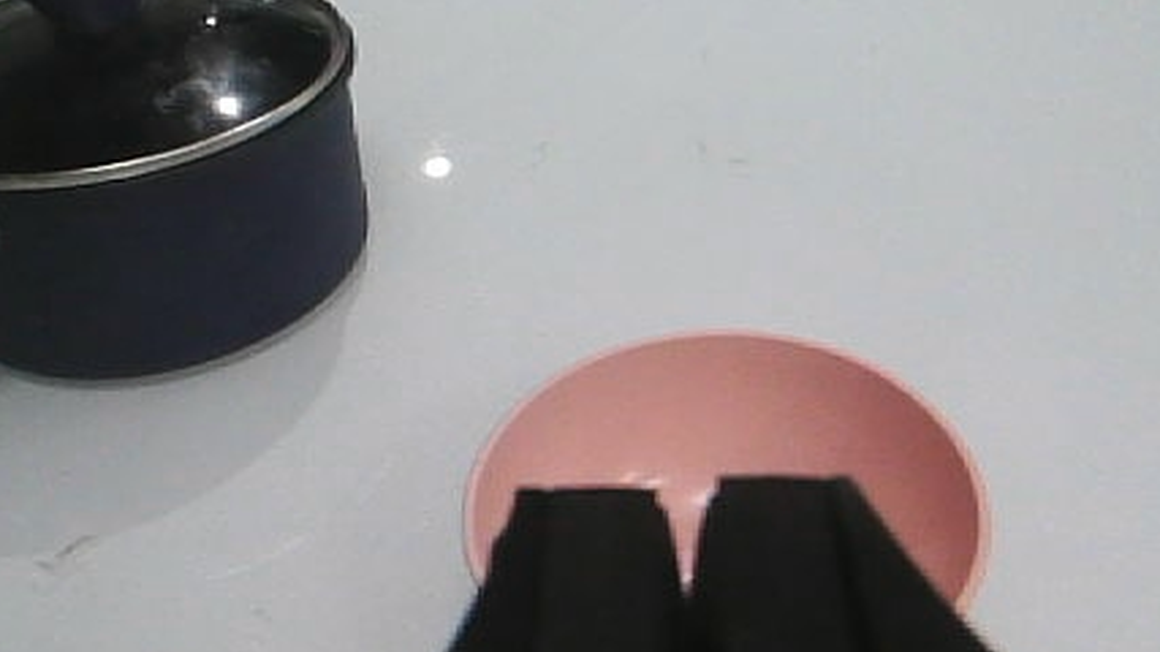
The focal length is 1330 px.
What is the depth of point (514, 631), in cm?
9.3
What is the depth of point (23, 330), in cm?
46.4
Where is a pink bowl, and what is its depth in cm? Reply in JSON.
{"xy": [672, 414], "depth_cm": 40.3}
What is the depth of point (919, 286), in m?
0.52
